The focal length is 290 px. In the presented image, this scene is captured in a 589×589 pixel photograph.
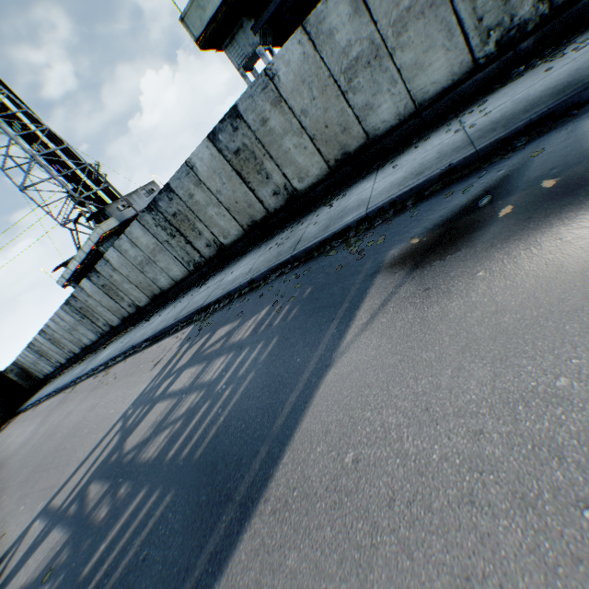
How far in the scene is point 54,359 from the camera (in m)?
23.9

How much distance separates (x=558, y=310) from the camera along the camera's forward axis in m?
2.03

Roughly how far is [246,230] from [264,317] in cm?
559

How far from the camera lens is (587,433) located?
1.47m

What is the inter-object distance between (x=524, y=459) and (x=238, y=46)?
14.4 m

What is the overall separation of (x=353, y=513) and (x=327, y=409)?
900 mm

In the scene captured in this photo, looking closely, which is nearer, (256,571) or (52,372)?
(256,571)

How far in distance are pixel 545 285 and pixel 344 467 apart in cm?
204

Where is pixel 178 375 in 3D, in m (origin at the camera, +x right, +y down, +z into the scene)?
(-2.42, 1.69, 6.12)

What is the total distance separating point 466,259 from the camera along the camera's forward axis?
303 cm

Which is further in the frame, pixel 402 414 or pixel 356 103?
pixel 356 103

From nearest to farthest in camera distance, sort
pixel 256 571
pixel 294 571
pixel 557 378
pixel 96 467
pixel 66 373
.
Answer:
pixel 557 378, pixel 294 571, pixel 256 571, pixel 96 467, pixel 66 373

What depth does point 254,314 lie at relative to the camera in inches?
233

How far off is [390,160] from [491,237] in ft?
16.2

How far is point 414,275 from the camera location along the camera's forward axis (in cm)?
339

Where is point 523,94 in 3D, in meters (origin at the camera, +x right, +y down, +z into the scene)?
(3.74, -3.28, 4.82)

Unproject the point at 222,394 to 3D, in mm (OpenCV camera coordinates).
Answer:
(-1046, 1446, 4266)

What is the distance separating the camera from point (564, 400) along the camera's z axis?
5.35 feet

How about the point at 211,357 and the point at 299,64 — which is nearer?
the point at 211,357

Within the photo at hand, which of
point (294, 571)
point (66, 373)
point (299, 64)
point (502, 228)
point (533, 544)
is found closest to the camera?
point (533, 544)

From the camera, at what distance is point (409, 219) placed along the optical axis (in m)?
4.58

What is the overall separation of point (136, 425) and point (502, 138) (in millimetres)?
7695

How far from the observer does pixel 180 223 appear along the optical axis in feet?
35.8
